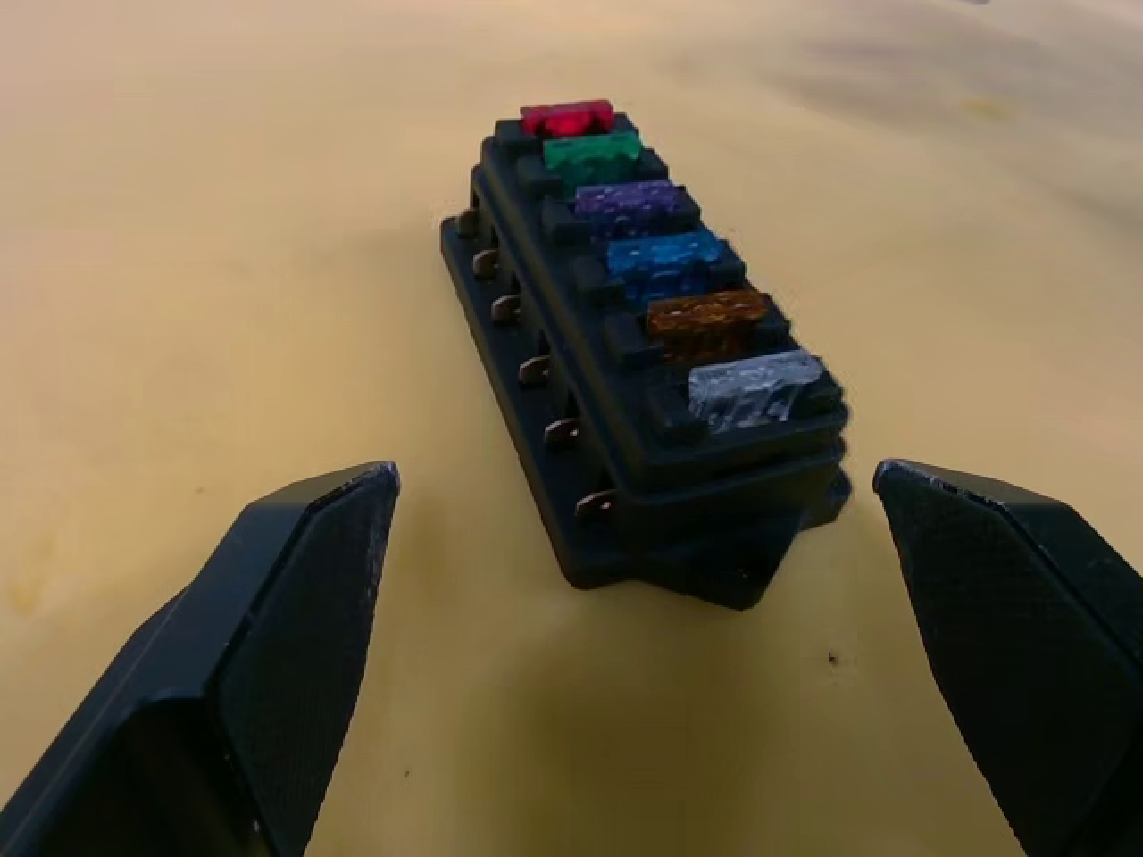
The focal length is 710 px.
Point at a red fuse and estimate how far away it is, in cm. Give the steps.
Position in the image: (581, 116)
Edges: (521, 124), (614, 115)
Size in pixels = √((614 − 521)² + (124 − 115)²) = 93 px
Physical size ≈ 2.0 cm
Distance = focal length × physical size / size in pixels = 710 × 2.0 / 93 = 15.3 cm
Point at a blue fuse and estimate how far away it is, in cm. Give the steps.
Position in the image: (665, 266)
Edges: (612, 276), (716, 261)
Size in pixels = √((716 − 612)² + (276 − 261)²) = 105 px
Physical size ≈ 1.8 cm
Distance = focal length × physical size / size in pixels = 710 × 1.8 / 105 = 12.2 cm
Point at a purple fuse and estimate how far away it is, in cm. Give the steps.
Position in the image: (633, 209)
Edges: (578, 215), (681, 205)
Size in pixels = √((681 − 578)² + (215 − 205)²) = 103 px
Physical size ≈ 2.0 cm
Distance = focal length × physical size / size in pixels = 710 × 2.0 / 103 = 13.8 cm
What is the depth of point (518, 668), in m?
0.106
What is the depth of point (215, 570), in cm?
6.7
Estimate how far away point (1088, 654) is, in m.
0.061
